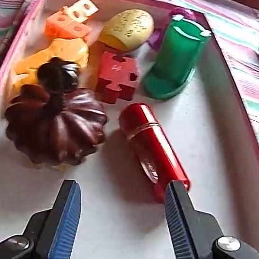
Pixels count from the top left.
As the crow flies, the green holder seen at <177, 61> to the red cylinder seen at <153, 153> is 93 mm.
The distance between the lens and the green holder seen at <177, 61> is 238 mm.
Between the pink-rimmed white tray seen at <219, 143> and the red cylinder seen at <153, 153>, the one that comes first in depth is the red cylinder.
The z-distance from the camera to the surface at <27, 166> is 180 mm.
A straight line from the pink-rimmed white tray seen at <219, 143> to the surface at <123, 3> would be 187 mm long.
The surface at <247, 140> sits 213 mm from the camera.
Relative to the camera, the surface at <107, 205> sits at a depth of 177 mm.
